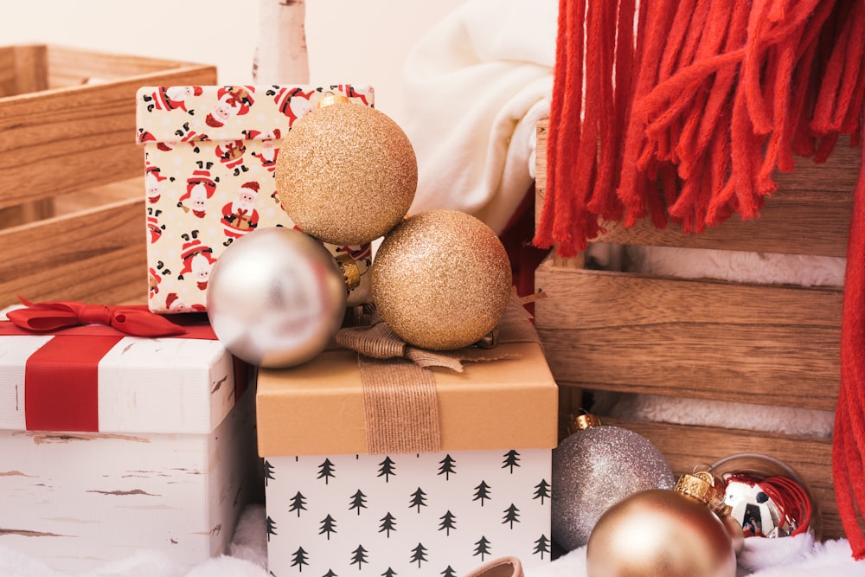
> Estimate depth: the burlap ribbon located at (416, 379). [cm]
77.6cm
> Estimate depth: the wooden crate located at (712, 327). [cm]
85.5cm
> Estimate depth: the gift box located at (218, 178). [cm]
84.0cm
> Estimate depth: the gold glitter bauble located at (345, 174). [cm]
77.0cm
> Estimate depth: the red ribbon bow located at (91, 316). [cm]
83.1cm
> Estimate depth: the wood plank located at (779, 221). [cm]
83.1cm
